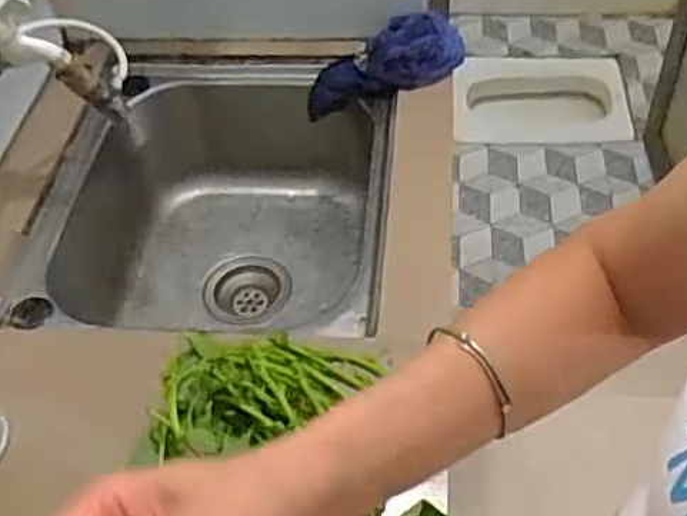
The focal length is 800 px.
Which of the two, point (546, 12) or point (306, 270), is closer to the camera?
point (306, 270)

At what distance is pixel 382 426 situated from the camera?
353 mm

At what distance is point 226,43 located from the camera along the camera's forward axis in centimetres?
101.9

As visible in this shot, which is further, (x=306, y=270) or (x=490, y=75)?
(x=490, y=75)

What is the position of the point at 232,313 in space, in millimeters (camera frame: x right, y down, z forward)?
(-140, 70, 1020)

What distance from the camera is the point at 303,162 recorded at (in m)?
1.081

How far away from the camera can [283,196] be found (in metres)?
1.091

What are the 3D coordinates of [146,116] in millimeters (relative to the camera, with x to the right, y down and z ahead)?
(-244, -175, 1008)

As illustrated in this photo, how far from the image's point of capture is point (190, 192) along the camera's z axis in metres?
1.076

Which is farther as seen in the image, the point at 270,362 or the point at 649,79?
the point at 649,79

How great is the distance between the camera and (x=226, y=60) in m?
1.013

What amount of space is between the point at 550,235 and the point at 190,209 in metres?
1.059

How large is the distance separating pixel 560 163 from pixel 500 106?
1.265ft

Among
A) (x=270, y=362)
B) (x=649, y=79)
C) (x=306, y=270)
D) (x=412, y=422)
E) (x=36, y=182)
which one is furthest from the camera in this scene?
(x=649, y=79)

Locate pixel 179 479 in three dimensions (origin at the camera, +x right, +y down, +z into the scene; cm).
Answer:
(-6.2, 8.4, 30.9)

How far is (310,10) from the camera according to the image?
0.992 meters

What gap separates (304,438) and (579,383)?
0.498 ft

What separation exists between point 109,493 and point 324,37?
2.613ft

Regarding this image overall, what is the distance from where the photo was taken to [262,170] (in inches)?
42.84

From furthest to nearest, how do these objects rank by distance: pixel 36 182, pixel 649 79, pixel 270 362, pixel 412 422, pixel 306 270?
pixel 649 79 → pixel 306 270 → pixel 36 182 → pixel 270 362 → pixel 412 422

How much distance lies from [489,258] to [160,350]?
1.154 meters

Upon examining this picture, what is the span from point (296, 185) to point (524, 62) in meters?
1.462

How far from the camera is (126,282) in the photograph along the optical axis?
103.1 cm
